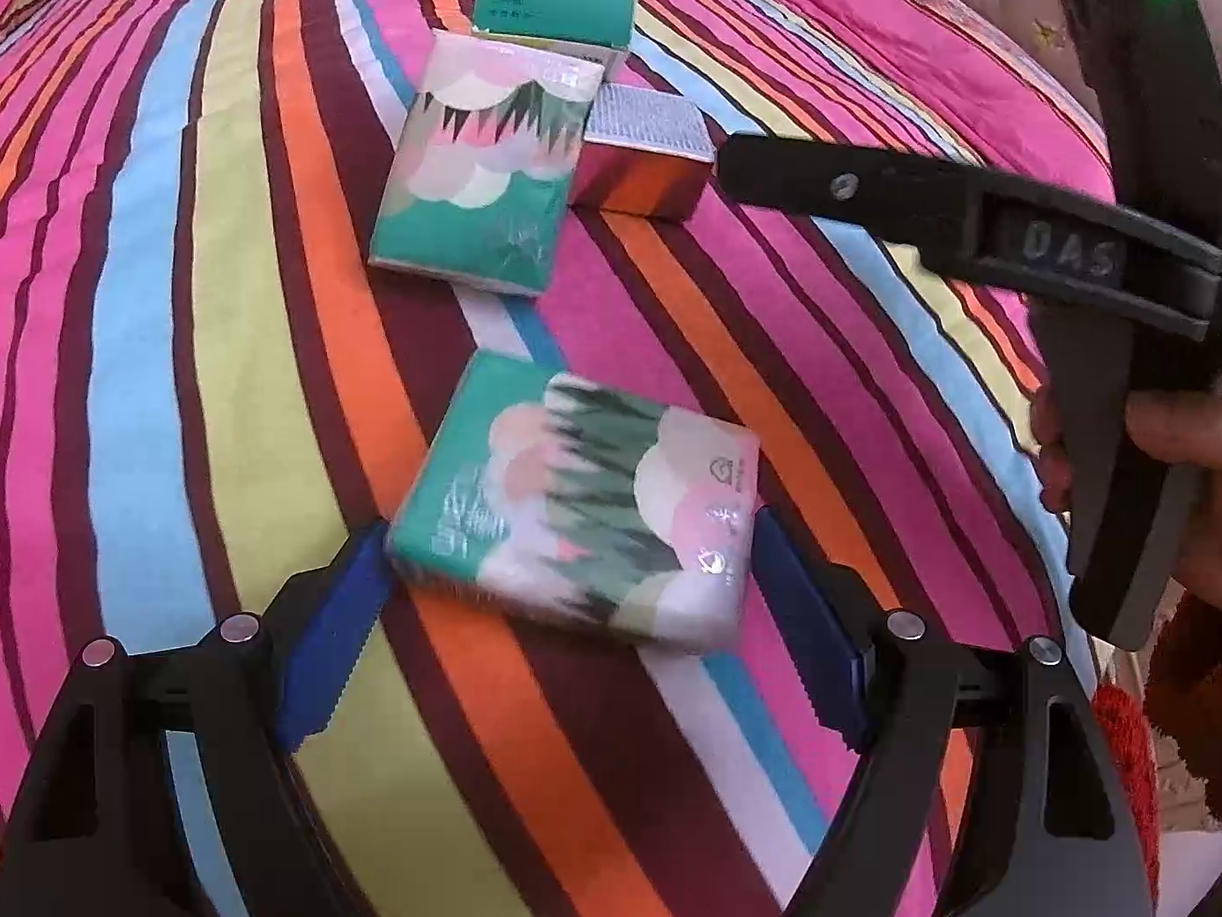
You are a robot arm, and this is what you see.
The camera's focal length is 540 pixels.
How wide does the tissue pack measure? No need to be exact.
Around 0.07 metres.

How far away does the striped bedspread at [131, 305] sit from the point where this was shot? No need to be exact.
Around 0.12 metres.

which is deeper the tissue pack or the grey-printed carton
The grey-printed carton.

